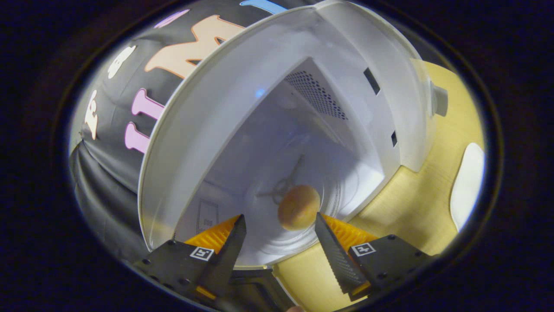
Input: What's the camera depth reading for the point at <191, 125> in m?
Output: The point at <191, 125> has a depth from the camera of 0.050m.
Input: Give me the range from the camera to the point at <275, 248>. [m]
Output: The camera's distance to the point at <275, 248> comes out to 0.212m.
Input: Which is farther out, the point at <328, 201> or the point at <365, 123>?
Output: Checking the point at <328, 201> against the point at <365, 123>, the farther from the camera turns out to be the point at <328, 201>.
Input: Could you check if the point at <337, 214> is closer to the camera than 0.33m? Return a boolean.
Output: true
